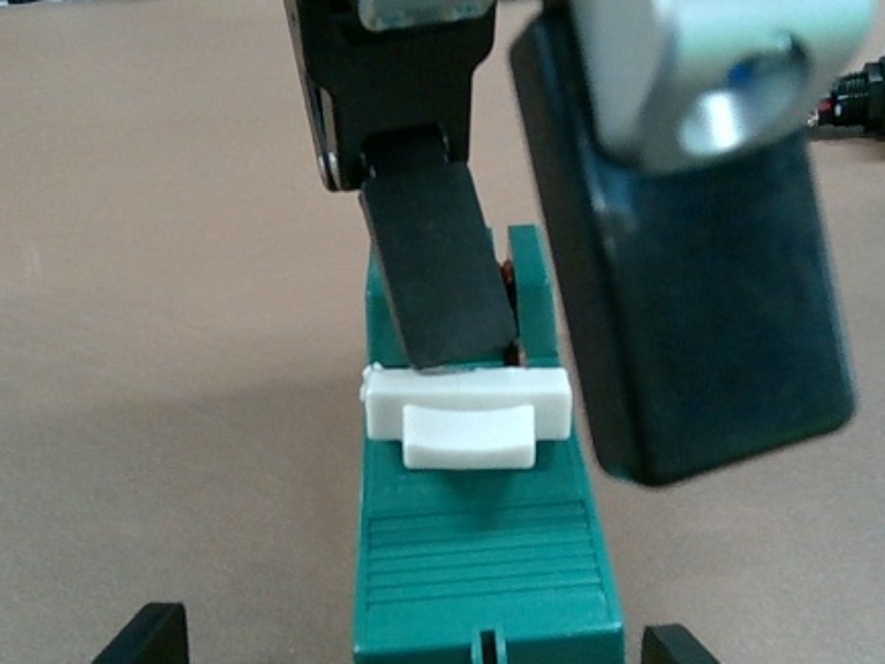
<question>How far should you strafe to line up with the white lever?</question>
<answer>Just about 9 millimeters right.</answer>
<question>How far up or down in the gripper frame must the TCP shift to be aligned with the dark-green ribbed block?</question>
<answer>Estimate: 32 millimeters up.</answer>
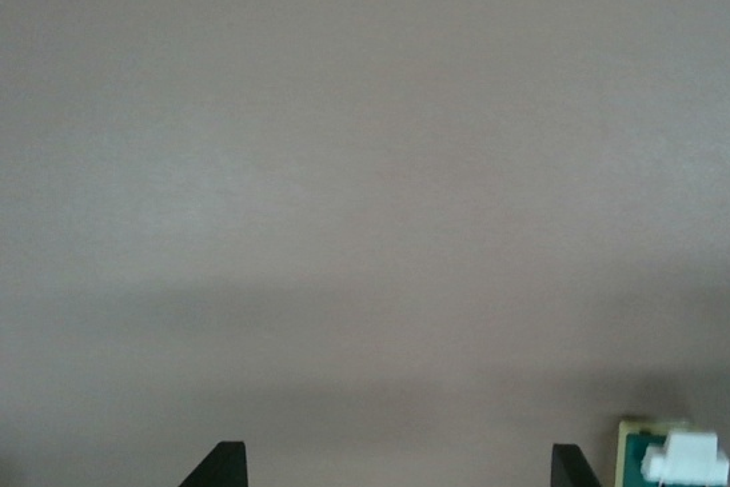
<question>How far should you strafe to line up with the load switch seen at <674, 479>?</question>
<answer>Just about 132 millimeters right.</answer>
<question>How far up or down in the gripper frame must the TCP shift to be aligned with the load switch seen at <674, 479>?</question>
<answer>Estimate: 47 millimeters down.</answer>
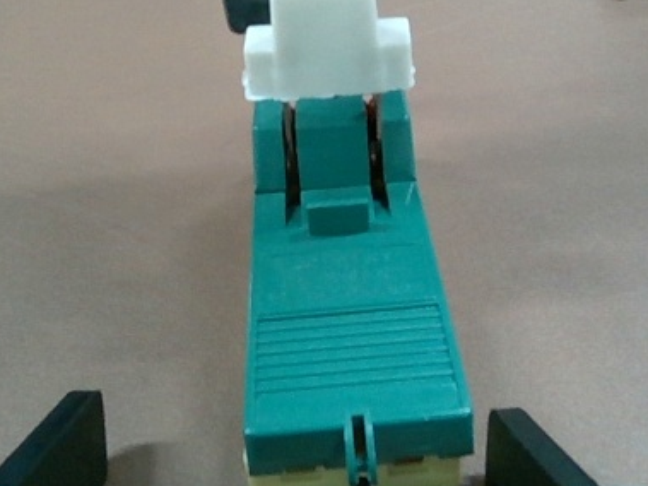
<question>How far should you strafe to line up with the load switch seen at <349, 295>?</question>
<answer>Just about 11 millimeters right.</answer>
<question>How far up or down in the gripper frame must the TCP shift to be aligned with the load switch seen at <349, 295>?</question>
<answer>Estimate: 39 millimeters up.</answer>
